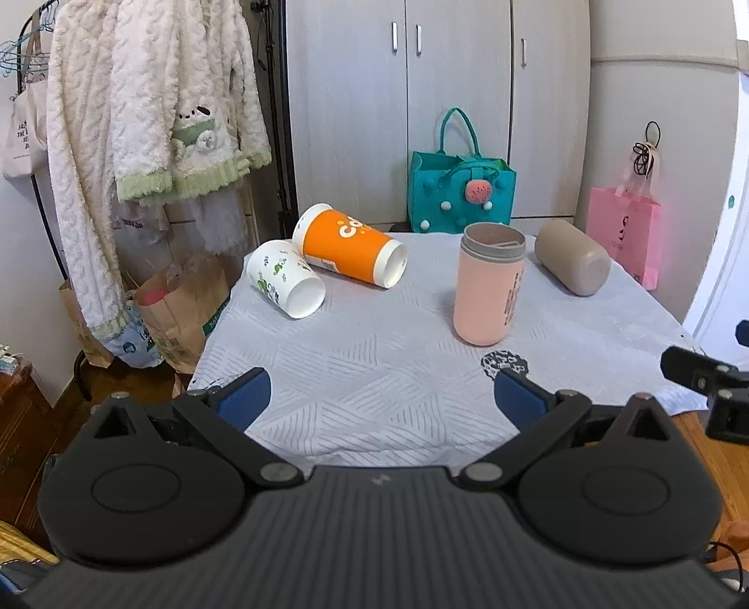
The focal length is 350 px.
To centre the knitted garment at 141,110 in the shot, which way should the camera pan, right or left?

left

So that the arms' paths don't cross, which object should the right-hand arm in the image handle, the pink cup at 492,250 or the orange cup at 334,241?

the pink cup

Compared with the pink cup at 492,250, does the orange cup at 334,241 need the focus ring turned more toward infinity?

yes

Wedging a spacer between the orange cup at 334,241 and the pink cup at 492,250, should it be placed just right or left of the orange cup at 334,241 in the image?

right

